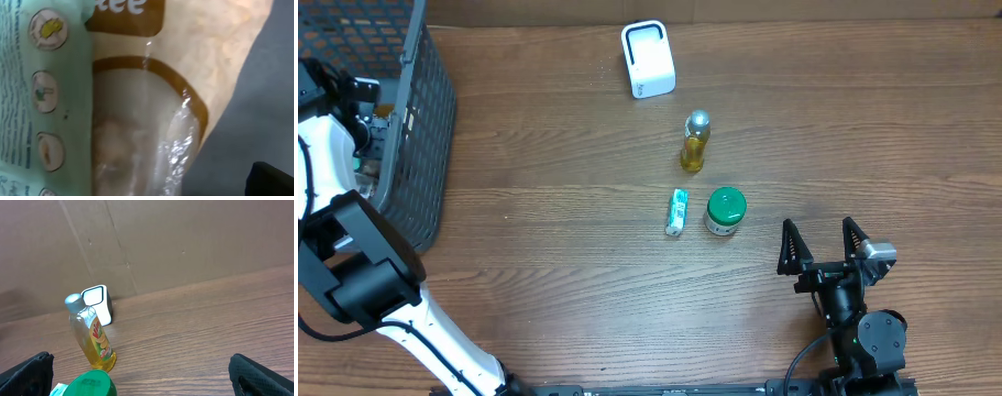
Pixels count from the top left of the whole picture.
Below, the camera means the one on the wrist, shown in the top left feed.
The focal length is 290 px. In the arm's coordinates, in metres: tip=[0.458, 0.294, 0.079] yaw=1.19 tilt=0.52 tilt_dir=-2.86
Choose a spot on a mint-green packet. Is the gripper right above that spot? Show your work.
Mint-green packet: pixel (14, 90)
Spot straight below the gripper: (117, 159)
Error right in the image ≈ -0.029 m
Error up in the image ≈ 0.027 m
Image right, in the arm's axes = (cos(yaw), sin(yaw)) = (cos(1.19), sin(1.19)) = (0.372, 0.928)
Image up, in the arm's axes = (-sin(yaw), cos(yaw)) = (-0.928, 0.372)
Move = error right × image right + error up × image up = -0.029 × (0.372, 0.928) + 0.027 × (-0.928, 0.372) = (-0.036, -0.017) m
New position = tip + move = (0.458, 0.294) + (-0.036, -0.017) = (0.422, 0.277) m
Distance to move = √((-0.036)² + (-0.017)²) = 0.040 m
Lined up (within 0.02 m)? 0.040 ≥ 0.02, so no
